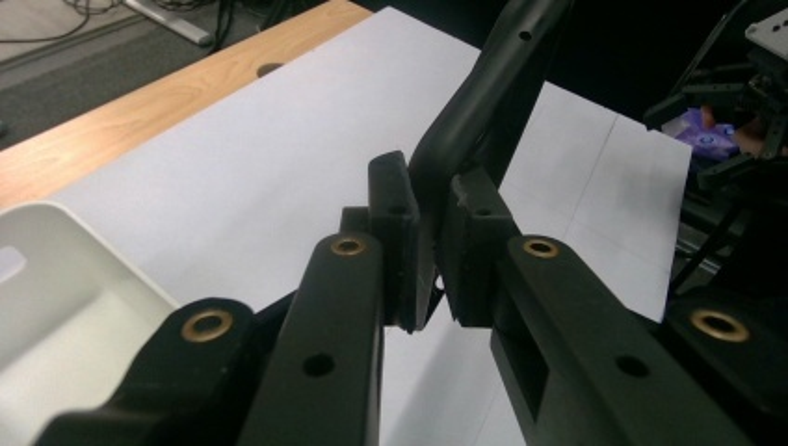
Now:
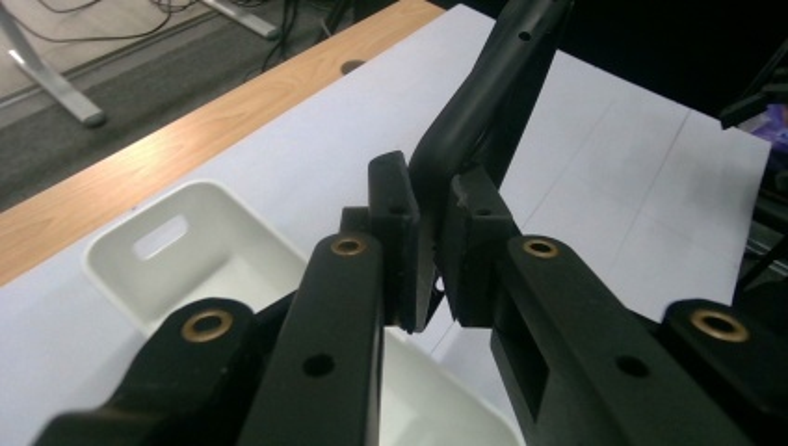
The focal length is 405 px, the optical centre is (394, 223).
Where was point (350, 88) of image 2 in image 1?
[264, 92]
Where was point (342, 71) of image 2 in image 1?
[258, 74]
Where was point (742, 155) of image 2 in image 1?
[667, 158]
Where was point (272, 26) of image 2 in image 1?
[205, 32]
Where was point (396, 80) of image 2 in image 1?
[316, 84]
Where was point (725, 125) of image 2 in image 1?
[649, 127]
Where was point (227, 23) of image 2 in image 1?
[155, 28]
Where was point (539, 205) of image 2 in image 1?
hidden
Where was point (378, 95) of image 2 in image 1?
[295, 100]
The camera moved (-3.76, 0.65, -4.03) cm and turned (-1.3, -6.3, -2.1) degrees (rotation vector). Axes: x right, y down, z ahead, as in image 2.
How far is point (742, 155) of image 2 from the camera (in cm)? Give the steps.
Same point in image 1: (667, 158)
Lens distortion: small
Without the rotation = (667, 158) rotated by (1.3, 6.3, 2.1) degrees = (741, 154)
Parallax in x = 741 − 742 = -1 px, too small to triangulate
Depth ≈ 52.9 cm
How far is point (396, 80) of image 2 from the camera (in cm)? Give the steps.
Same point in image 1: (316, 84)
Lens distortion: small
Without the rotation = (316, 84) rotated by (1.3, 6.3, 2.1) degrees = (366, 74)
Parallax in x = 366 − 396 = -30 px
Pixels from centre = 366 − 394 = -28 px
Depth = (focal length × move right − pixels from centre × move ahead) / parallax = (405 × (-3.76) − (-28) × (-4.03)) / (-30) = (-1522.8 − 112.84) / (-30) = -1635.64 / (-30) = 54.5 cm
